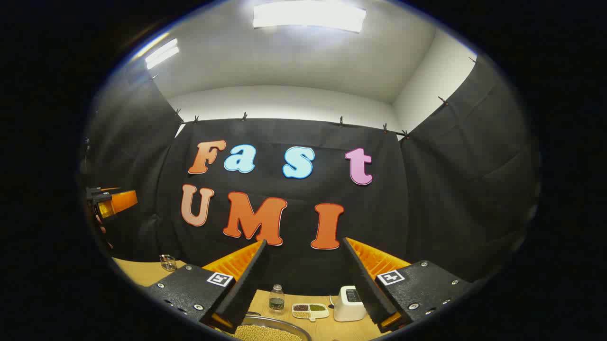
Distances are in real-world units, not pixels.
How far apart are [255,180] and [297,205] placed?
0.793 feet

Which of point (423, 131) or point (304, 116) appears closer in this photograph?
point (423, 131)

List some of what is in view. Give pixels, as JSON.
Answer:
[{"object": "small glass", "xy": [167, 262]}, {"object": "white toaster", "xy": [348, 303]}, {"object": "bottle", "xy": [276, 299]}]

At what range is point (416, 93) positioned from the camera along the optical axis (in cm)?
95.5

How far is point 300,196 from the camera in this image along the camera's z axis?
0.67 metres

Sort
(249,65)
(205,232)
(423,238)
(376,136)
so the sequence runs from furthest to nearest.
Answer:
(249,65) → (376,136) → (205,232) → (423,238)

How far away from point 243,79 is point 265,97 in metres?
0.47

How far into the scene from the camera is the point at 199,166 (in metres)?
0.72

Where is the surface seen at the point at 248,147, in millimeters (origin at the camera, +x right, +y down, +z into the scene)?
(-292, -157, 748)

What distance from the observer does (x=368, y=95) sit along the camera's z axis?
4.612ft

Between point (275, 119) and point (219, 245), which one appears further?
point (275, 119)

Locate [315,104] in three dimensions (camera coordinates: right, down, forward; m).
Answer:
(0.111, -0.776, 1.345)

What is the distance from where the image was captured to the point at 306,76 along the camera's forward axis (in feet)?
4.25

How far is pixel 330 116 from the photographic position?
1.30 metres

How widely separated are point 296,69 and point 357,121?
0.89 m

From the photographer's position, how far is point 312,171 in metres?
0.71

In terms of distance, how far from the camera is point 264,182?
27.17 inches

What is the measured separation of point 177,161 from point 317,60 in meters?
1.55
